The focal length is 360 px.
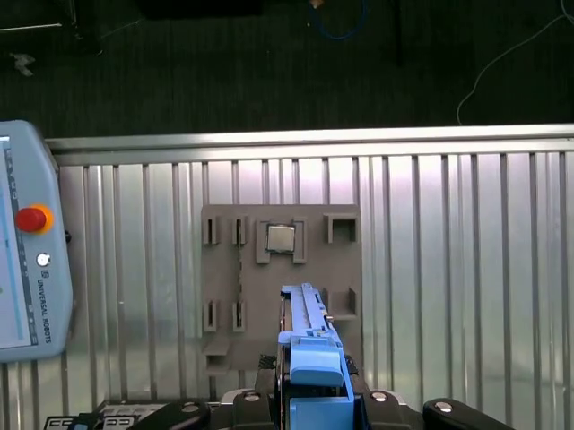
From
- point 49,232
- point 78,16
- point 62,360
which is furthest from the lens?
point 78,16

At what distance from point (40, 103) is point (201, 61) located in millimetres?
605

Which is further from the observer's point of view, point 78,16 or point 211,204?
point 78,16

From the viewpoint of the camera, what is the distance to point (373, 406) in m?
0.10

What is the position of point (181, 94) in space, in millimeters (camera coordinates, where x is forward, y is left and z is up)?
(1277, 381, 451)

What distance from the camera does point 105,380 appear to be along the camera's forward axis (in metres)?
0.47

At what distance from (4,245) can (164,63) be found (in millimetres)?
1038

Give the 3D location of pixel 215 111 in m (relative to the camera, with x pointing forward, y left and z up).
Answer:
(1.278, 0.258, 0.389)

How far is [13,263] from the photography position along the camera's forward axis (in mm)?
432

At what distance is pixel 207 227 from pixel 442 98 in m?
1.18

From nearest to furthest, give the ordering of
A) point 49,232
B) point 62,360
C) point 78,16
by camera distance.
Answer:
1. point 49,232
2. point 62,360
3. point 78,16

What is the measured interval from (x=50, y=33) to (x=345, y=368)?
5.296 ft

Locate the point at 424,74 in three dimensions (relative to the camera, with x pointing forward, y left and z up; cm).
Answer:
(129.3, -50.5, 53.0)

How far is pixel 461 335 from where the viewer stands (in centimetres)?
47.3

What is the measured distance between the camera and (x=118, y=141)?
46.5 cm

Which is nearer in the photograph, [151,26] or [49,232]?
[49,232]

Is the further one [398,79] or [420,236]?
[398,79]

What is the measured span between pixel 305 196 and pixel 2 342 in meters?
0.42

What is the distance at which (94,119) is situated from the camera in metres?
1.28

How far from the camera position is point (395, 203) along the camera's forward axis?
0.47 meters

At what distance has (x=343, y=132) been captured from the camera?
18.41 inches

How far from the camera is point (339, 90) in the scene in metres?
1.28

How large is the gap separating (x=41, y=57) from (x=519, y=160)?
1.53 meters
